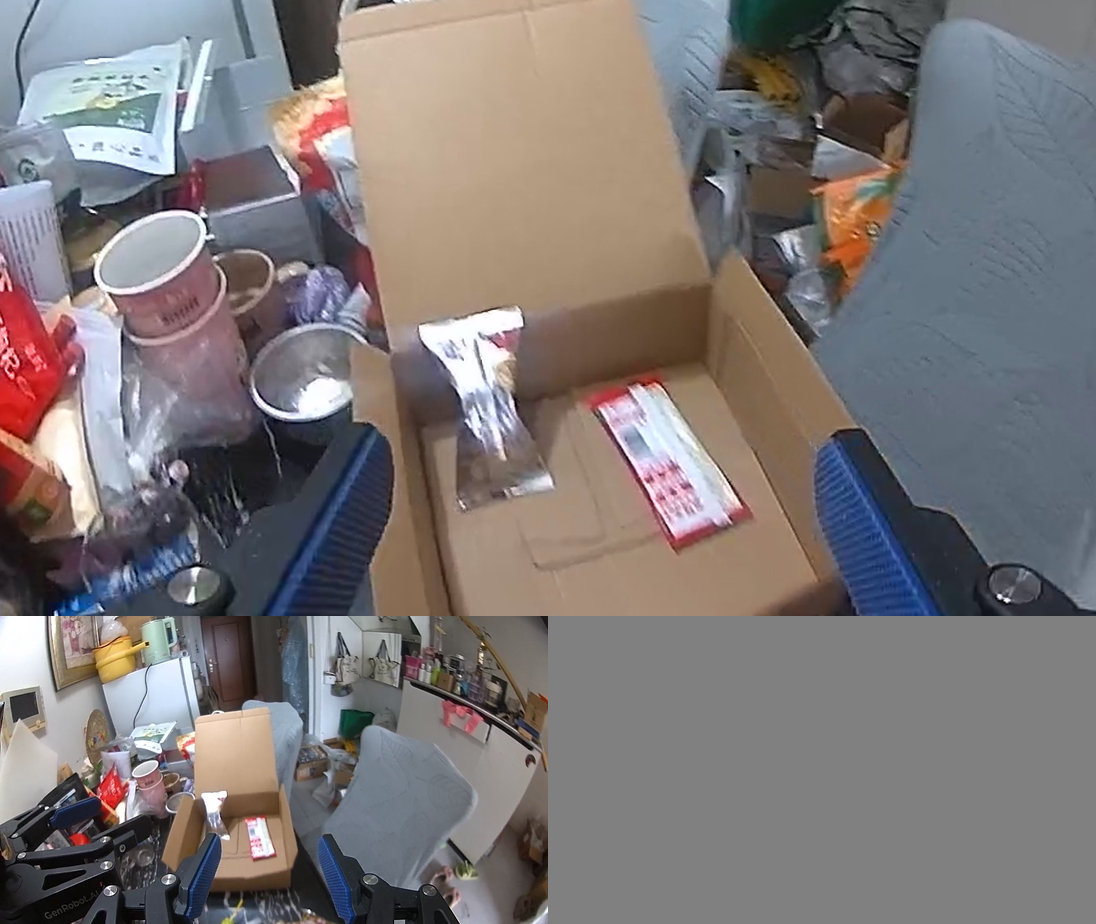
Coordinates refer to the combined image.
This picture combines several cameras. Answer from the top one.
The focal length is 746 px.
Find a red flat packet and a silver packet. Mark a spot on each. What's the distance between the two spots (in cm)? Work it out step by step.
Red flat packet: at (671, 478), depth ≈ 48.0 cm
Silver packet: at (485, 408), depth ≈ 45.9 cm
Offset across the image ≈ 13.2 cm
Depth offset = 48.0 − 45.9 = 2.1 cm
Straight-line distance = √(offset across the image² + depth offset²) = √(13.2² + 2.1²) = 13.4 cm
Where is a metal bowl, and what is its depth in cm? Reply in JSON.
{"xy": [304, 382], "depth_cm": 54.5}
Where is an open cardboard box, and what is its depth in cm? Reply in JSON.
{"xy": [660, 582], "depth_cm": 42.9}
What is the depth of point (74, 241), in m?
0.517
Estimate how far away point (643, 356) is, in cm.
55.1
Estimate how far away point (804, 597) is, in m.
0.350
